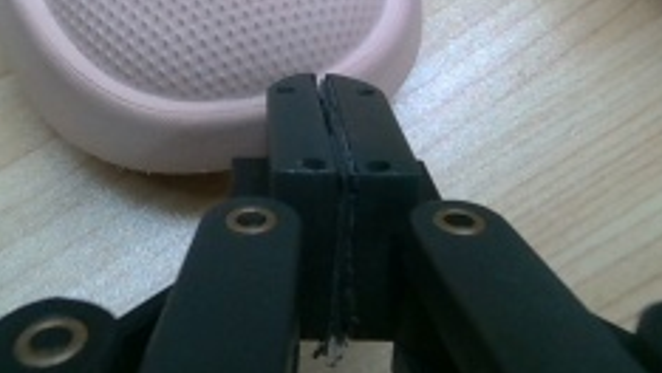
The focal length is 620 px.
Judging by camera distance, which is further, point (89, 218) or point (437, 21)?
point (437, 21)

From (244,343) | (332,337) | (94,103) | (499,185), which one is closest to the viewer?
(244,343)

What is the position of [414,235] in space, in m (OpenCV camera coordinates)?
(0.009, 0.006, 0.072)

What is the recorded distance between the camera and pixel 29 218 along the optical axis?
0.379ft

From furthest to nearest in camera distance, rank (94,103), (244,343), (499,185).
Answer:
(499,185) > (94,103) > (244,343)

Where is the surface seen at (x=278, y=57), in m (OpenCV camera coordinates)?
(-0.009, -0.021, 0.099)

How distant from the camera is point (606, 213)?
134mm

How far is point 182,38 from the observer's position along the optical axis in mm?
103

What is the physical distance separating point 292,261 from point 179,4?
0.193 ft

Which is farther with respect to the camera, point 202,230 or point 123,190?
point 123,190

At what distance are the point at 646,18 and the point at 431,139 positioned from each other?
68mm

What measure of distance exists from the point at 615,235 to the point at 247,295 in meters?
0.10

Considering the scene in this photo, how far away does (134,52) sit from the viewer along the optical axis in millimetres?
103

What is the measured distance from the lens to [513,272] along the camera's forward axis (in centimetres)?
6.7

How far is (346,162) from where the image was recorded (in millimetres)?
80

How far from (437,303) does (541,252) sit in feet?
0.23

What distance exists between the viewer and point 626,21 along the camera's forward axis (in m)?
0.15

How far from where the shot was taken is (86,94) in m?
0.10

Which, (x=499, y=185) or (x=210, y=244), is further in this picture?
(x=499, y=185)

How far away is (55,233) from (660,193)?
4.96 inches

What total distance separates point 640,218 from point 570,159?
1.8 centimetres

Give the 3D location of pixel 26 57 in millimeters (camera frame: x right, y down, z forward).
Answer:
(-56, -23, 106)

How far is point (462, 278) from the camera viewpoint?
6.6cm
